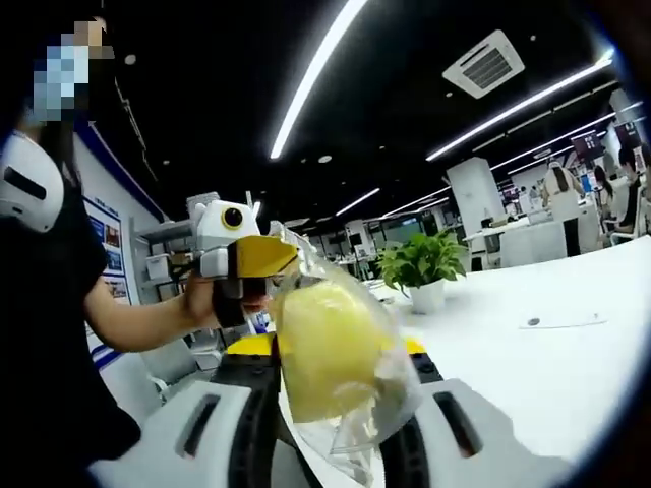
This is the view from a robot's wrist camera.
Question: For the log: distance between point 263,327 and the yellow silicone block at 320,346 in centimetres?
Answer: 106.3 cm

Question: What is the Euclidean distance between the potted plant at 422,266 and point 476,144 in centimetres?
Answer: 484.5 cm

Question: Which sits closer to the camera, the yellow silicone block at 320,346 or the potted plant at 422,266, in this frame?
Answer: The yellow silicone block

Question: Looking at this photo, what's the depth of point 476,144 in centimetres?
Answer: 365.0 cm

Question: Compare the depth of point 358,133 and point 433,325; which is closer to the camera?
Answer: Point 433,325

Question: From the viewpoint of this shot, is point 263,327 under 200 cm away? Reply YES or NO.
Answer: YES

